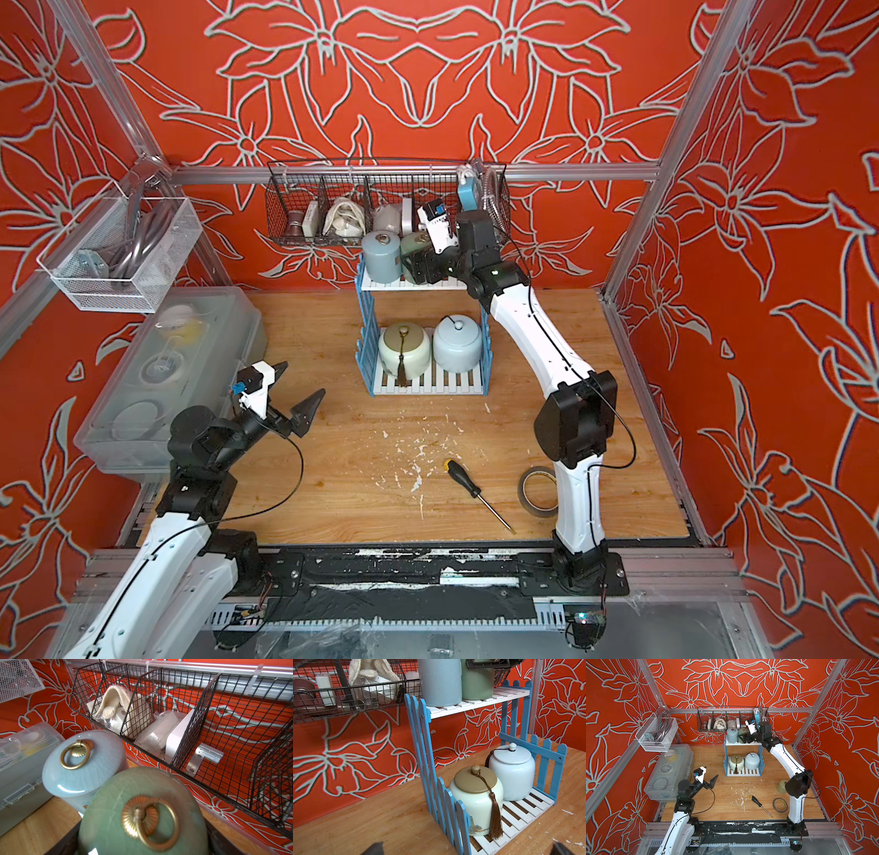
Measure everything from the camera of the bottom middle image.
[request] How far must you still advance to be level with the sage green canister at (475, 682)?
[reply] 29 cm
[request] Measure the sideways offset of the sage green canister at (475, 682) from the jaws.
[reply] Right by 2 cm
